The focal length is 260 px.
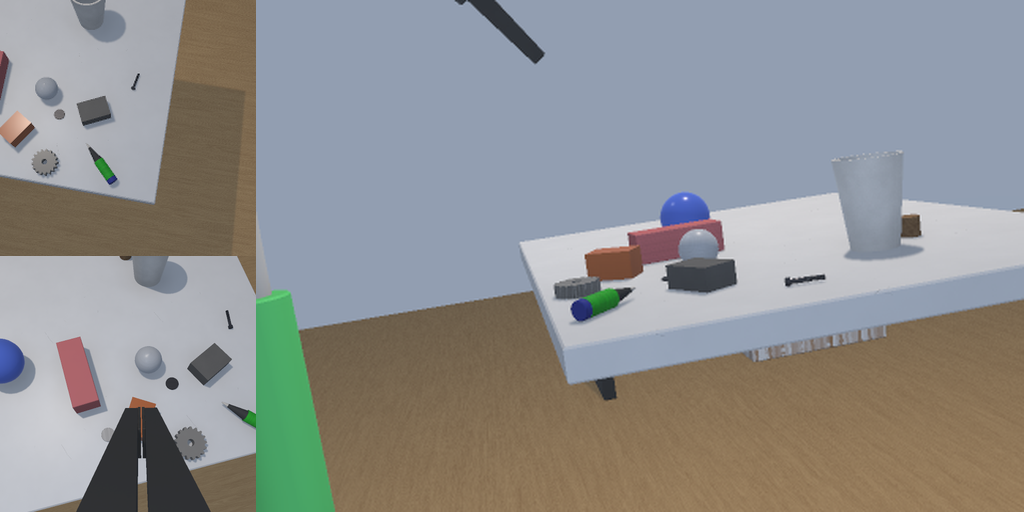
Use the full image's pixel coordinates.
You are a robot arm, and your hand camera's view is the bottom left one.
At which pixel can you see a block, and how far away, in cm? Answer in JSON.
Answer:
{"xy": [78, 375], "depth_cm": 37.9}

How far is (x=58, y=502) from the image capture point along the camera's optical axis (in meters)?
0.35

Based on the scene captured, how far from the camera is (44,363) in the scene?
42.4cm

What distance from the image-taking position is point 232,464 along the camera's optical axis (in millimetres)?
1109

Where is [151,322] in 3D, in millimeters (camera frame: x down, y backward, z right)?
(-108, -454, 42)

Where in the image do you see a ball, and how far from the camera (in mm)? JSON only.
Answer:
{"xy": [148, 359], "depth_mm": 384}

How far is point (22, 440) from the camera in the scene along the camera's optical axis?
0.38 m

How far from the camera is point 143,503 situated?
1.05 meters

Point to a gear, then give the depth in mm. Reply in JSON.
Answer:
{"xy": [195, 441], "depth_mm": 371}

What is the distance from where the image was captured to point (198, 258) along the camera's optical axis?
1.660ft

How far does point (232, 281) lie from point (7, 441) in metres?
0.48

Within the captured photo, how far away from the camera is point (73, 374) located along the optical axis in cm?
38.0

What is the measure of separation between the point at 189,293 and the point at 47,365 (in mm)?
287

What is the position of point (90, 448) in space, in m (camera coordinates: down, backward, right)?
(0.095, -0.379, -0.055)

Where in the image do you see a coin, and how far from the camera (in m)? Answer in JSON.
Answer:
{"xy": [107, 434], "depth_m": 0.384}

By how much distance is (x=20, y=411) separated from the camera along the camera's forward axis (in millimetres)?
397

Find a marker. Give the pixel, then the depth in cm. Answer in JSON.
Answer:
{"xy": [254, 419], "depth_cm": 37.8}
